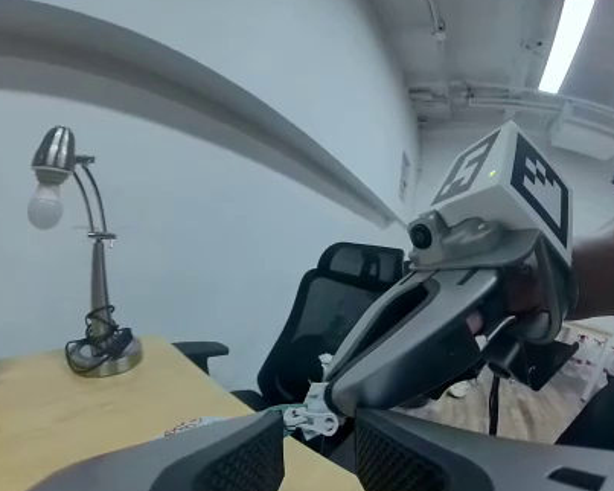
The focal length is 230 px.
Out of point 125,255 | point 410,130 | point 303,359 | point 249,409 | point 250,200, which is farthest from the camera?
point 410,130

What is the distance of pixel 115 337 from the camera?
343 mm

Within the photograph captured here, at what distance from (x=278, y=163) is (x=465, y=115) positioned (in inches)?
109.95

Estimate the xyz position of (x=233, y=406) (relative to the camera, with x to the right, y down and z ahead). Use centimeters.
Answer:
(-11.7, 24.1, 28.8)

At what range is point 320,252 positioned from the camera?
1.494 meters

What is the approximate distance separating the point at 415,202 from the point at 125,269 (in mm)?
3180

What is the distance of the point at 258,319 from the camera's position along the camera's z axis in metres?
1.081

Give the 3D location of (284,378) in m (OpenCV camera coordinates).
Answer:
(-0.093, 0.503, 0.772)

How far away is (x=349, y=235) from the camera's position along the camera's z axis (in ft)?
5.974

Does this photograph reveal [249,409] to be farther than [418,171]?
No

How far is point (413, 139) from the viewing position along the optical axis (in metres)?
2.670

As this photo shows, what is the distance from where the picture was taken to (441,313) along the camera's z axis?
0.304 feet

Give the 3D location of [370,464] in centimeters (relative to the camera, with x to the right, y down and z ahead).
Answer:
(2.6, 8.7, 6.4)

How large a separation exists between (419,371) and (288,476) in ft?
0.724

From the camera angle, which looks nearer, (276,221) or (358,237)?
(276,221)

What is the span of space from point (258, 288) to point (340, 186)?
3.098ft

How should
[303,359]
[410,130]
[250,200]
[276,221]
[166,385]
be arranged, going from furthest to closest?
[410,130], [276,221], [250,200], [303,359], [166,385]

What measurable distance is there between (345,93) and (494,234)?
146.4 cm

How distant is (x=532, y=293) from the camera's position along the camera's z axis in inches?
3.46

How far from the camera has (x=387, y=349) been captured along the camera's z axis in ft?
0.306

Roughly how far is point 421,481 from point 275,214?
44.15 inches

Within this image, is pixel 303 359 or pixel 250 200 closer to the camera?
pixel 303 359

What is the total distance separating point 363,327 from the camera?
14.0 cm
